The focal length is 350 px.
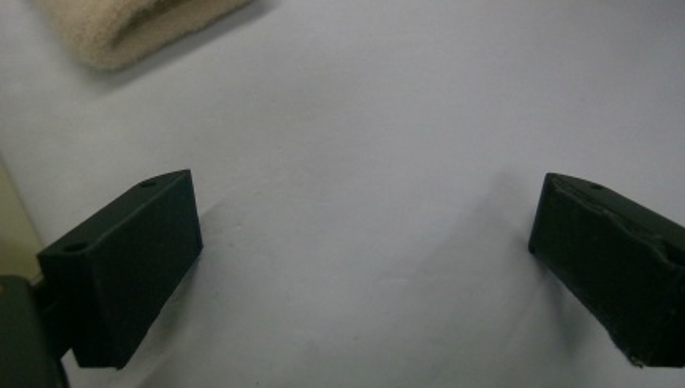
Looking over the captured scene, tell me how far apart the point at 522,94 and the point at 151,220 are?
0.400 feet

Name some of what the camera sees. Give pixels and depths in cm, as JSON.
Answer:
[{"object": "glove cuff", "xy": [121, 26], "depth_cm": 11.1}]

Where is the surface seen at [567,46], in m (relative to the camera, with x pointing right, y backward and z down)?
(0.086, -0.134, -0.057)

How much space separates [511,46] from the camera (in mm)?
133

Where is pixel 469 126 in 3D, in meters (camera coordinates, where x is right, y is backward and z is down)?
(0.042, -0.117, -0.022)

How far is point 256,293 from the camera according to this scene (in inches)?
3.67

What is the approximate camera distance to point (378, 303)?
0.093 meters

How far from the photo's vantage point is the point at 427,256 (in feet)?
0.322

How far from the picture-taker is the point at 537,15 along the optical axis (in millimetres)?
140

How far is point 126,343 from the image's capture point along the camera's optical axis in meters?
0.063

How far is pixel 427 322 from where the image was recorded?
91 mm

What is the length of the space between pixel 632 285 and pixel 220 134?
0.110m

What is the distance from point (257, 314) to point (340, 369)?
0.082 ft

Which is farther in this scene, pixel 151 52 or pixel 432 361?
pixel 151 52

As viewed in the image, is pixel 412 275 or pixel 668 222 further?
pixel 412 275

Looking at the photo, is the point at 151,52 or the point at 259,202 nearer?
the point at 259,202

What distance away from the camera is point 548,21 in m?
0.139

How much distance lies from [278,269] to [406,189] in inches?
1.73
